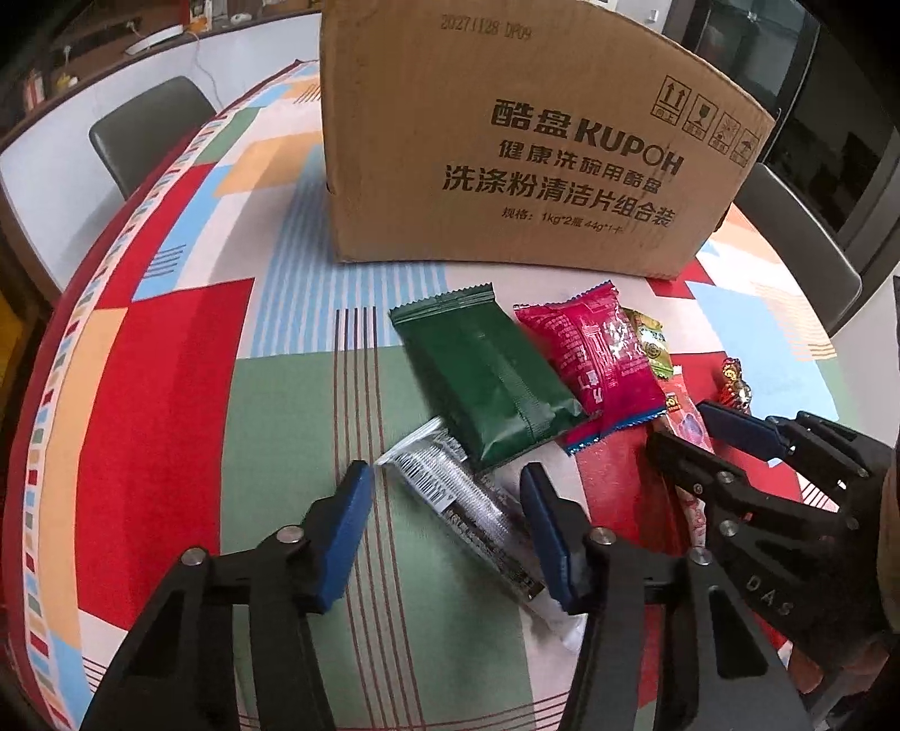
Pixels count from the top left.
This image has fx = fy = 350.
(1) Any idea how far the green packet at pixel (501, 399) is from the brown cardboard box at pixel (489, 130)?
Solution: About 11.0 centimetres apart.
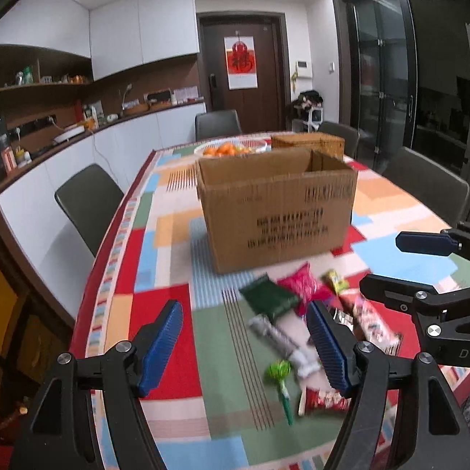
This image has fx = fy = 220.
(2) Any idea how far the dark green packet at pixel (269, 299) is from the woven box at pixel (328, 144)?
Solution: About 65.2 centimetres apart.
